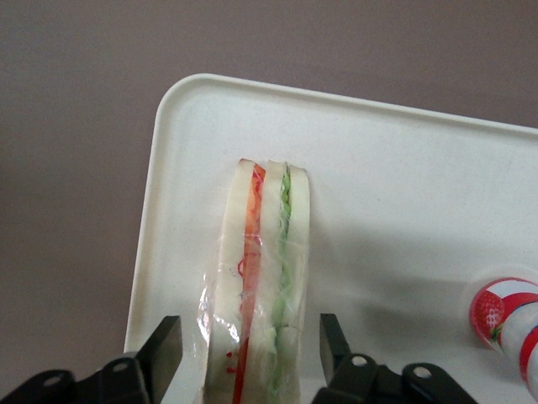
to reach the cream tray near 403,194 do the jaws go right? Yep.
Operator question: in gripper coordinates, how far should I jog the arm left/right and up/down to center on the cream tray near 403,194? Go 10.0 centimeters to the right and 5.1 centimeters up.
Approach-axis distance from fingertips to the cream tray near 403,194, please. About 6.1 centimeters along the axis.
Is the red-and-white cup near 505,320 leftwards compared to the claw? Nope.
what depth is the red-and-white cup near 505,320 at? 18.8 centimeters or so.
